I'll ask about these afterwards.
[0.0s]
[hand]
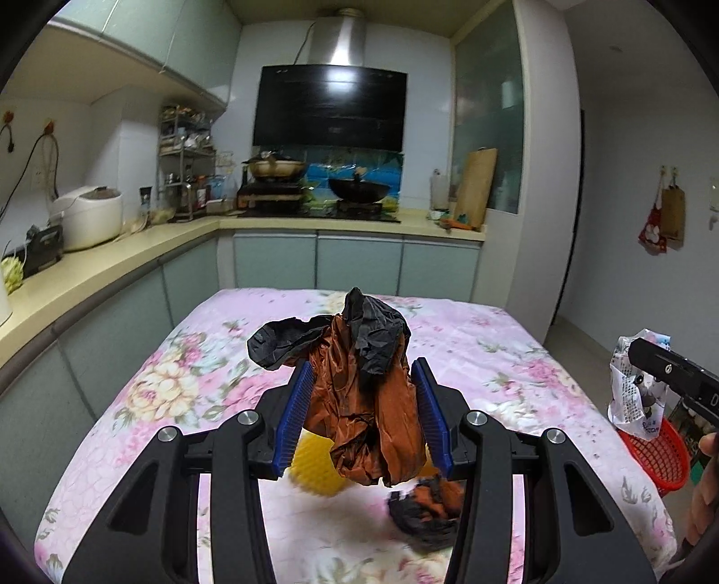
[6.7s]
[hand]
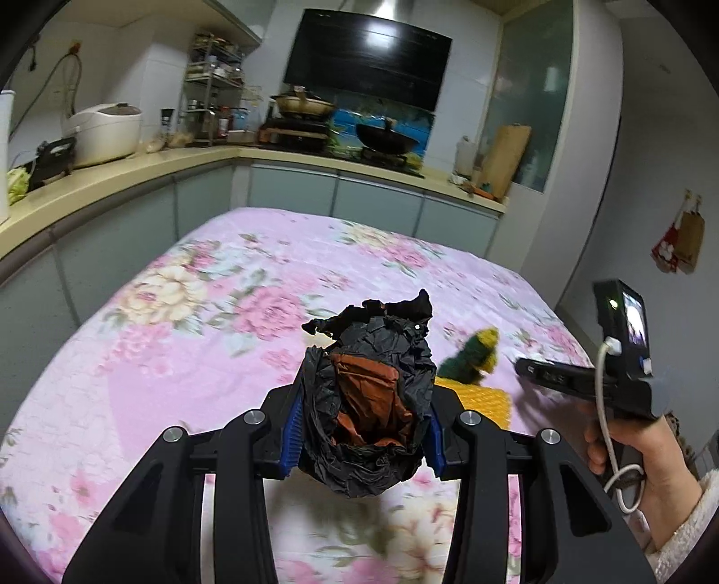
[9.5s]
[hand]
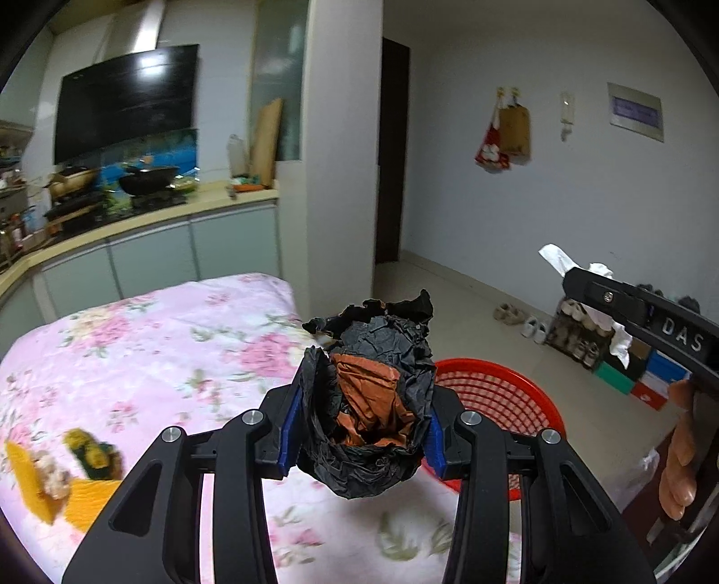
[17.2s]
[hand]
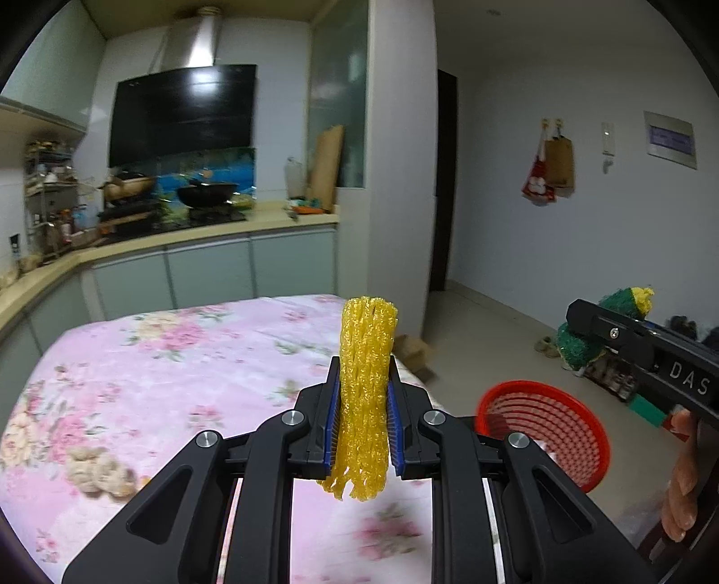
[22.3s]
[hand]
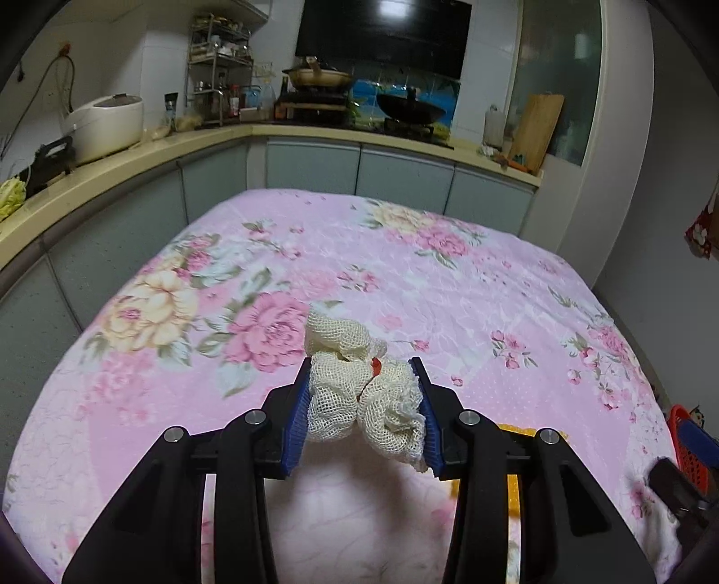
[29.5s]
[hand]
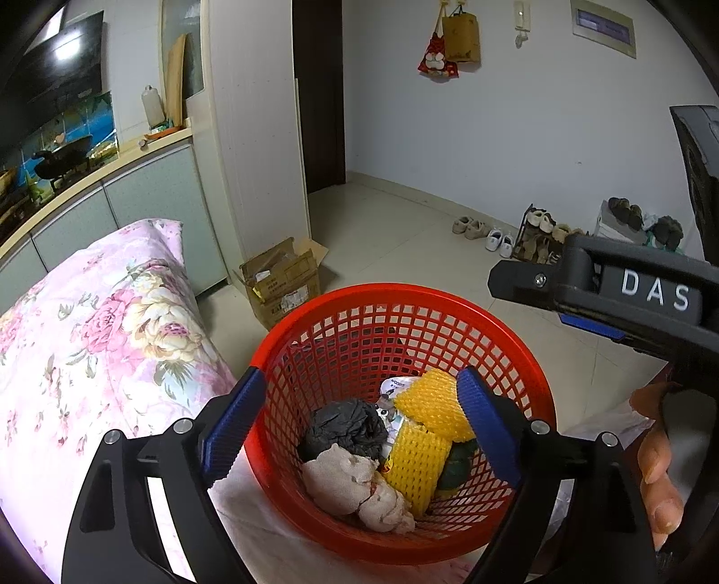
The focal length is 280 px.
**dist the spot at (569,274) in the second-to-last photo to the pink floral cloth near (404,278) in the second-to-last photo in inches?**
14.1 in

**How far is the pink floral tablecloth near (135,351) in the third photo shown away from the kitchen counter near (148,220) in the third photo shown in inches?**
30.8 in

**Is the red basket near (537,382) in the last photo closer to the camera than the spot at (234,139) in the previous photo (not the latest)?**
yep

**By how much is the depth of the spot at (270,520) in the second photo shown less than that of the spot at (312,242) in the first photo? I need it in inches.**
39.2 in

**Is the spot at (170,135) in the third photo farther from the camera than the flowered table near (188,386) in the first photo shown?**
yep

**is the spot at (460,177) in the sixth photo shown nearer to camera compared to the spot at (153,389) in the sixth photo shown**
nope

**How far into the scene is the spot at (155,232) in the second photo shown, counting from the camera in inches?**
21.7 in

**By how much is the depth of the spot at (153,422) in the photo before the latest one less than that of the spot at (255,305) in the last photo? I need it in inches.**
34.0 in

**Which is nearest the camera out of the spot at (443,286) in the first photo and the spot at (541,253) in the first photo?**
the spot at (541,253) in the first photo

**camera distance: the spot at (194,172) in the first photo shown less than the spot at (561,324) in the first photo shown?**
yep

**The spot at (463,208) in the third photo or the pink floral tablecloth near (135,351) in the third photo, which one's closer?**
the pink floral tablecloth near (135,351) in the third photo

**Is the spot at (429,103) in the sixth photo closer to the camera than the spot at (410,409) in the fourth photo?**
nope

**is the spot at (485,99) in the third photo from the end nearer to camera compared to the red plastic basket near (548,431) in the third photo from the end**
nope

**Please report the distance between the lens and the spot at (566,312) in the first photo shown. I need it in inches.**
79.1 in

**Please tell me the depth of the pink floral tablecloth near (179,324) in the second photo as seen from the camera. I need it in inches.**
8.6 in

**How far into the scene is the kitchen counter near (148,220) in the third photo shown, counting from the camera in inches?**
31.0 in

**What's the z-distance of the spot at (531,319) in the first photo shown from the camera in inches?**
41.0 in

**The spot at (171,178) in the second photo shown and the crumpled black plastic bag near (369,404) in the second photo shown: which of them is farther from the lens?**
the spot at (171,178) in the second photo shown

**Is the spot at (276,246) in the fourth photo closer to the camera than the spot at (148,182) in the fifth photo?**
nope

